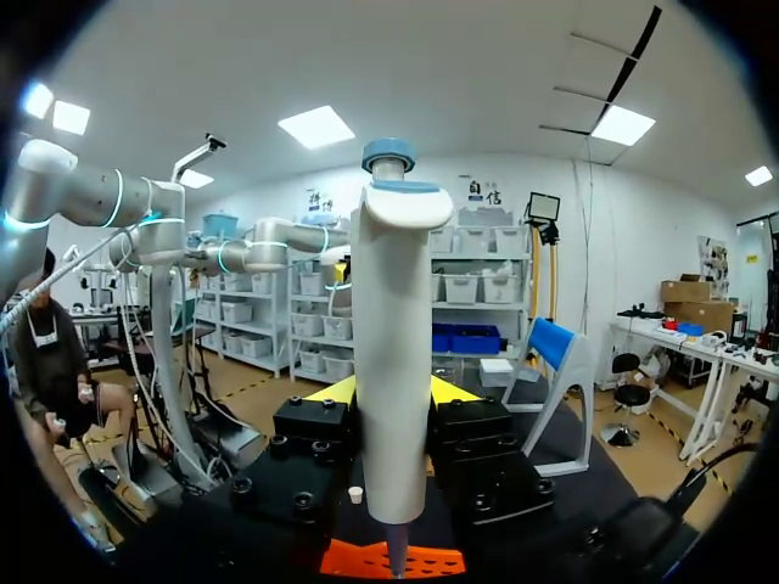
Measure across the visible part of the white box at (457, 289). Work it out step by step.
True size ≈ 25.1 cm
Edge pixels: (446, 289), (476, 289)
Apparent size = 476 - 446 = 30 px
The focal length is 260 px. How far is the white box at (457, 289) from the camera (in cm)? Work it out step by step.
Depth = focal length × true size / apparent size = 260 × 25.1 / 30 = 217.5 cm
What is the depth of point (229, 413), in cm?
98.9
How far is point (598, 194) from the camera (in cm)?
219.2
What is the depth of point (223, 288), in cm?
299.2
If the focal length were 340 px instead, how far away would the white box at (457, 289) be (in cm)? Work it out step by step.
Depth = focal length × true size / apparent size = 340 × 25.1 / 30 = 284.5 cm
